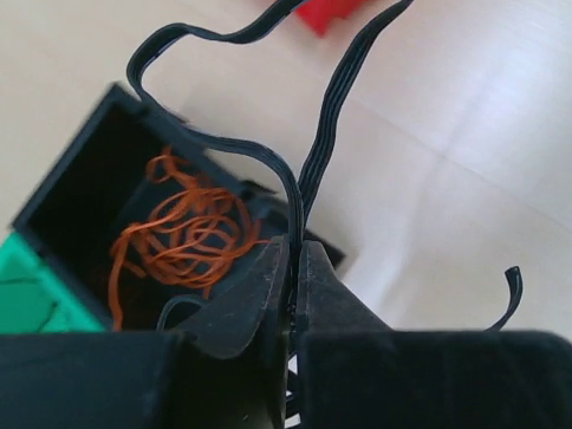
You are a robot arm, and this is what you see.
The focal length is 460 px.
Which lies at the greater depth: the surface at 151,166 or the surface at 127,110? the surface at 151,166
Depth reading at the surface at 65,213? Round it. 32cm
Give the depth of the surface at 254,239 relative to the camera. Round it. 33cm
In this picture, how far from the camera is the surface at 443,25? Round it. 31cm
Depth to the surface at 415,58, please. Round it. 31cm
How far back from the lens is the surface at 138,145? Round it. 34cm
